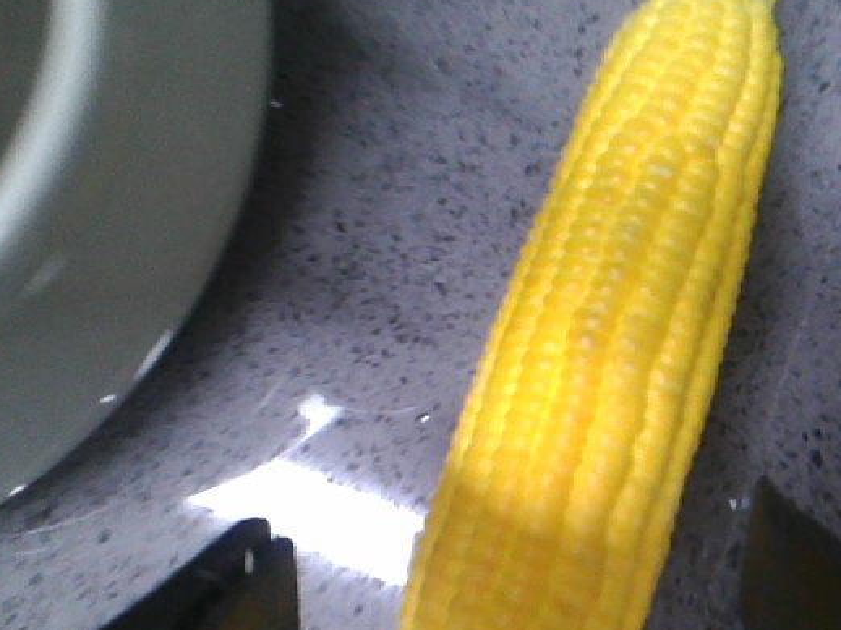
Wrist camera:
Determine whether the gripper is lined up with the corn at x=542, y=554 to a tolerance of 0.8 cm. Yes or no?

No.

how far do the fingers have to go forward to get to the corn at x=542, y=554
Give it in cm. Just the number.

3.1

